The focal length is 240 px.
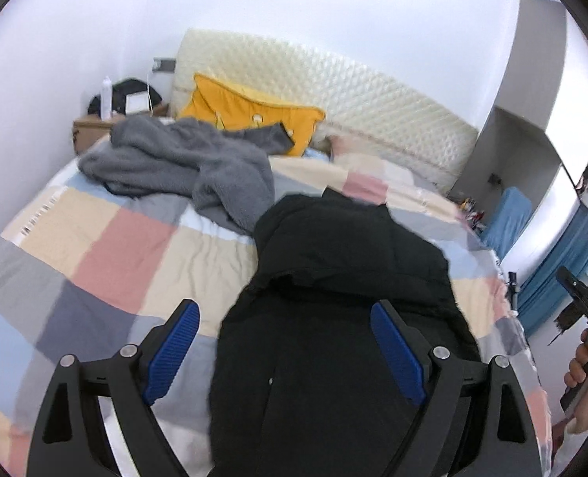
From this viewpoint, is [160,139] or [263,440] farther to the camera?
[160,139]

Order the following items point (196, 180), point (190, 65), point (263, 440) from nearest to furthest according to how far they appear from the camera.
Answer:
1. point (263, 440)
2. point (196, 180)
3. point (190, 65)

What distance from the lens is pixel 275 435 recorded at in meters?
0.204

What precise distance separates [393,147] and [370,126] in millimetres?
171

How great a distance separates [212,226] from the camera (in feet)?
1.675

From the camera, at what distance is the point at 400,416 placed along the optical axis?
23.5 cm

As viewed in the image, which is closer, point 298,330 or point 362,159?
point 298,330

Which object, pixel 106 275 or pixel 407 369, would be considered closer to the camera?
pixel 407 369

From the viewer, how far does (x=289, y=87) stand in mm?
966

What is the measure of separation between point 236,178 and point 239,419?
472 millimetres

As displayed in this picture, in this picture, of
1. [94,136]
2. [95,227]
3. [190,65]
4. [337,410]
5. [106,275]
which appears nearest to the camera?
[337,410]

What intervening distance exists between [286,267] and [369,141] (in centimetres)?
101.5

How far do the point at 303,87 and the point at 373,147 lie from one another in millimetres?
462

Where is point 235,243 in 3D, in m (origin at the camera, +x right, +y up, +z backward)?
(-0.122, -0.011, -0.496)

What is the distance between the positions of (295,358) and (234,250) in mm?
260

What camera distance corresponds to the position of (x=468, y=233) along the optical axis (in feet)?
2.910

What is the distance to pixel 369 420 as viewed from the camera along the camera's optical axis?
0.752ft

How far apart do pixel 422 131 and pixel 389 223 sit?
0.964 metres

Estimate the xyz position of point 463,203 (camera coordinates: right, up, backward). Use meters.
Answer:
(1.086, 0.220, -1.250)

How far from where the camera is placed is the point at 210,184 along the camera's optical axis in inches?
19.56

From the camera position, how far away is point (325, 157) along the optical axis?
1.042 m

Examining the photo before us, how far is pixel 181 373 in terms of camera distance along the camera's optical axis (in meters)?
0.260

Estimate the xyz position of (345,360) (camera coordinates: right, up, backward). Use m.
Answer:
(0.074, -0.172, -0.304)
